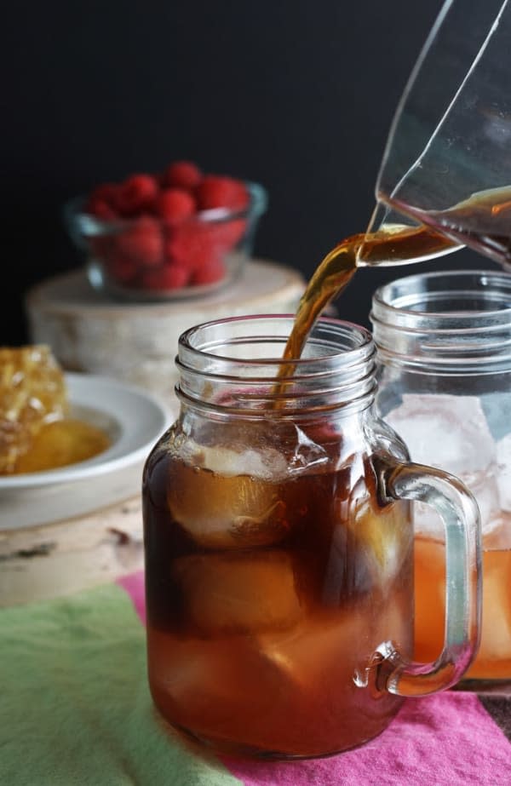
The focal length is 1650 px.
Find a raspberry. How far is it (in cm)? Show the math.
Pixel: (221, 193)
Endpoints: (195, 191), (248, 196)
Size in pixels = √((248 - 195)² + (196 - 191)²) = 53 px
True size ≈ 2.7 cm
Depth = focal length × true size / size in pixels = 1650 × 2.7 / 53 = 84.1 cm
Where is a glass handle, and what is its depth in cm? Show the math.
Pixel: (456, 581)
Endpoints: (439, 690), (444, 472)
Size in pixels = √((444 - 439)² + (690 - 472)²) = 218 px
True size ≈ 6.3 cm
Depth = focal length × true size / size in pixels = 1650 × 6.3 / 218 = 47.7 cm
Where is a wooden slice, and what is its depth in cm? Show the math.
Pixel: (145, 325)
Endpoints: (30, 338), (301, 295)
Size in pixels = √((301 - 30)² + (338 - 295)²) = 274 px
True size ≈ 14.0 cm
Depth = focal length × true size / size in pixels = 1650 × 14.0 / 274 = 84.3 cm
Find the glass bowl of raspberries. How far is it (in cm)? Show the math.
Pixel: (166, 231)
Endpoints: (76, 243), (263, 212)
Size in pixels = √((263 - 76)² + (243 - 212)²) = 190 px
True size ≈ 9.7 cm
Depth = focal length × true size / size in pixels = 1650 × 9.7 / 190 = 84.2 cm
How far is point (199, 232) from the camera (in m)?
0.840
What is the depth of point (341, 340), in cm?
49.7
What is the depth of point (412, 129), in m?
0.458
